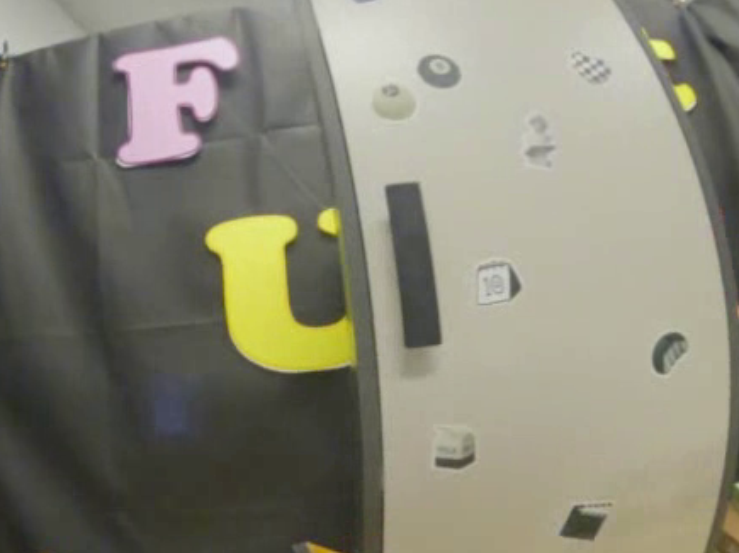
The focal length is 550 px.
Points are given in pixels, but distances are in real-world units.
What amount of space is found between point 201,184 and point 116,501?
761mm

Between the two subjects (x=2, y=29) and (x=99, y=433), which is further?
(x=2, y=29)

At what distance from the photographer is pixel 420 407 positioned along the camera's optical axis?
468mm

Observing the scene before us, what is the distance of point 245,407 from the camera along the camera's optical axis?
37.52 inches

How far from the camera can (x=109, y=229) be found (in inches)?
39.72

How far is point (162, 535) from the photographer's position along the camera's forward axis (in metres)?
0.905

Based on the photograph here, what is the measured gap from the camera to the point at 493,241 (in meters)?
0.495

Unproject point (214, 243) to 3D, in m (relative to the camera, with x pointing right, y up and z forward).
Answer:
(-0.295, 0.073, 1.010)

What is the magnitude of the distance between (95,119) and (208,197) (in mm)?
370

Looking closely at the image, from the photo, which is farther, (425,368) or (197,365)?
(197,365)

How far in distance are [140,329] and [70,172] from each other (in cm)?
44.5

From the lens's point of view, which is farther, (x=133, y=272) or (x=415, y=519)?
(x=133, y=272)

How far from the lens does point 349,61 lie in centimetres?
53.1

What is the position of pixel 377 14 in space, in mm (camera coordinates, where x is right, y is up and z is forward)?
(33, 327, 548)

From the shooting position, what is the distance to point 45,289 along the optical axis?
37.32 inches

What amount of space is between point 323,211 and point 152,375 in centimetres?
48.8

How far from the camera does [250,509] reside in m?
0.927

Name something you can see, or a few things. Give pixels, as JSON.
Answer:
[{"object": "closed cabinet", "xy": [539, 346]}]
